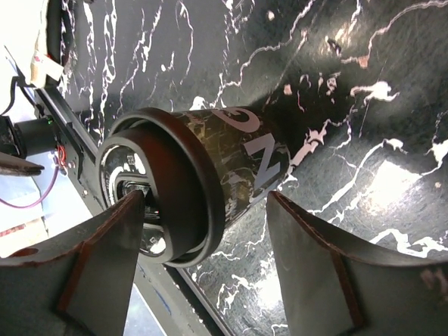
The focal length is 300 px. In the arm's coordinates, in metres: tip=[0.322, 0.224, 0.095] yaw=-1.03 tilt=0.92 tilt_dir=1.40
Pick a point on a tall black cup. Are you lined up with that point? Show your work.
Tall black cup: at (203, 166)
Where the gripper would land, going straight down: (205, 196)
Offset right in the picture ≈ 0.007 m
Offset up in the picture ≈ 0.020 m
Picture right, in the arm's axes = (cos(yaw), sin(yaw)) = (cos(-1.03), sin(-1.03)) = (0.515, -0.857)
Picture up, in the arm's axes = (-sin(yaw), cos(yaw)) = (0.857, 0.515)
Move = offset right · picture right + offset up · picture up = 0.007 · (0.515, -0.857) + 0.020 · (0.857, 0.515) = (0.021, 0.004) m
Goal = tip + move = (0.322, 0.224) + (0.021, 0.004) = (0.343, 0.228) m
Distance to move = √(0.021² + 0.004²) = 0.021 m
Lined up (within 0.02 m)? 0.021 ≥ 0.02, so no
